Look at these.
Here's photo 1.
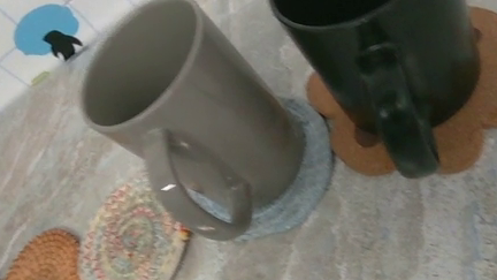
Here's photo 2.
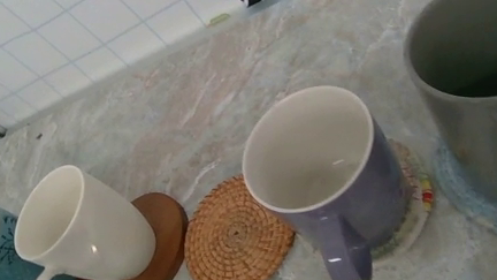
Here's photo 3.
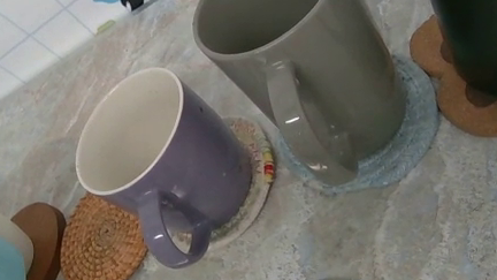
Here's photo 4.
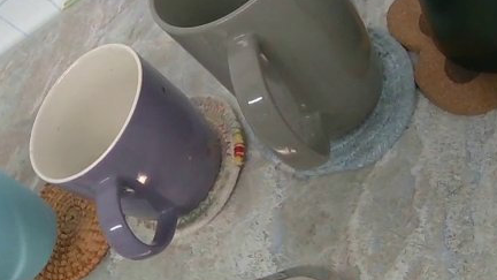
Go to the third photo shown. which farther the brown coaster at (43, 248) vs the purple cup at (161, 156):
brown coaster
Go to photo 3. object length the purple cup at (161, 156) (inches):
5
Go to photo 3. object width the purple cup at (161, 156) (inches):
3
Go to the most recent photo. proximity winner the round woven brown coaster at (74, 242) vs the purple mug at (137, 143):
purple mug
